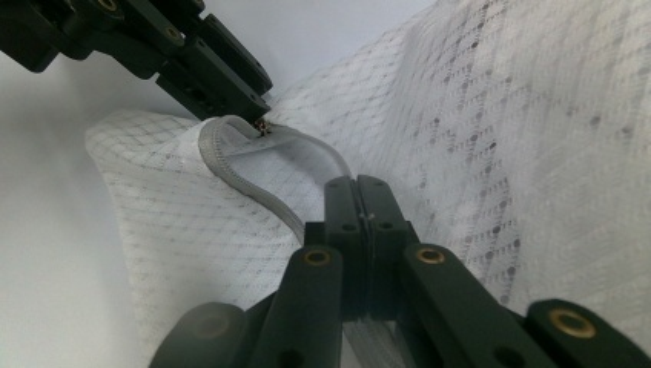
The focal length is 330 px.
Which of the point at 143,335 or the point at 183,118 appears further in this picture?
the point at 183,118

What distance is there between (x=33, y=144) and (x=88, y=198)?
5.4cm

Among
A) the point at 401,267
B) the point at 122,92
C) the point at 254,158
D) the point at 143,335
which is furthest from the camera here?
the point at 122,92

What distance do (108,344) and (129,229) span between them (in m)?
0.046

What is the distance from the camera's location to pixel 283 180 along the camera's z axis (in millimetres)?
160

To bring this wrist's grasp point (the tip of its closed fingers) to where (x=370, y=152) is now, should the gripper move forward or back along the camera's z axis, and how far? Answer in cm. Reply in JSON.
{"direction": "forward", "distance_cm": 4.5}

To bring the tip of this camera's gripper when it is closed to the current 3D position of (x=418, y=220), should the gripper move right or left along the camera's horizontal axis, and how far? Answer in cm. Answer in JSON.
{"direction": "right", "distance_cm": 2.6}

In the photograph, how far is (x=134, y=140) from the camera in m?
0.153

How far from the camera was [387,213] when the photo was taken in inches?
3.31

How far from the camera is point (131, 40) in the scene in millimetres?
103

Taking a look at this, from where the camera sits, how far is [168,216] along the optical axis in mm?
148

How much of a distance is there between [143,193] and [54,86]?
10.4 centimetres

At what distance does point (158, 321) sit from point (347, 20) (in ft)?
0.561

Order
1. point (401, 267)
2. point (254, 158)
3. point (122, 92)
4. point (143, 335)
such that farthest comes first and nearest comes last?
point (122, 92), point (254, 158), point (143, 335), point (401, 267)

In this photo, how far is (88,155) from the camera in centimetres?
17.0

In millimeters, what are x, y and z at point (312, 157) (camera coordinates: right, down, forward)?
(-6, -13, 161)

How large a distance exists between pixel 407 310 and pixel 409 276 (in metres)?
0.010

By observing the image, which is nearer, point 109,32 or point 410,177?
point 109,32

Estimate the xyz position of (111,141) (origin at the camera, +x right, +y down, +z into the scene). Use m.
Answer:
(-0.099, -0.019, 0.153)

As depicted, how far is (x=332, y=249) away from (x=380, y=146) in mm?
94

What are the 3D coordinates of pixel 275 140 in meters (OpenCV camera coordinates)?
(-0.023, -0.020, 0.157)

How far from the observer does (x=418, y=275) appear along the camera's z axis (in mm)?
64

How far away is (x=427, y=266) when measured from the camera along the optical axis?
67mm

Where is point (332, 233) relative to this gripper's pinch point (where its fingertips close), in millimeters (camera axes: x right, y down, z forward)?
(-7, 5, -35)

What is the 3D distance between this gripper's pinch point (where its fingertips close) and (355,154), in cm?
5.1

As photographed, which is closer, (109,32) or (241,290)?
(109,32)

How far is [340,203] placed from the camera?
0.298 feet
